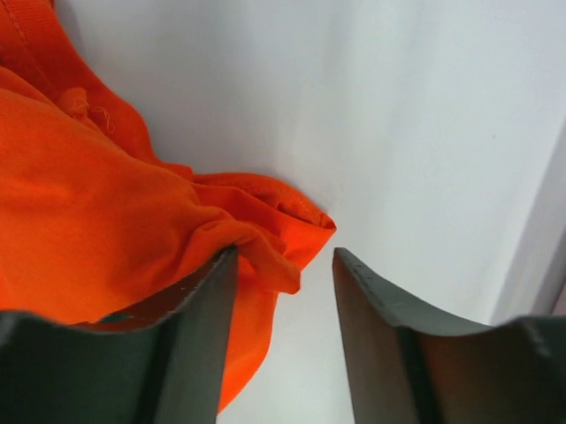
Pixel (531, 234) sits 27 centimeters from the camera.
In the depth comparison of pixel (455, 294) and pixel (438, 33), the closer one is pixel (438, 33).
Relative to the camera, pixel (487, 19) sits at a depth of 20 centimeters.
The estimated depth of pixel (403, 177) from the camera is 22 centimeters.
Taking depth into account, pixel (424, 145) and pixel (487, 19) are 8 centimeters apart.
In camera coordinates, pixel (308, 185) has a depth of 21 centimeters.
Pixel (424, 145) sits 22 centimeters from the camera.
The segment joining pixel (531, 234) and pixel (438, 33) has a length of 18 centimeters.
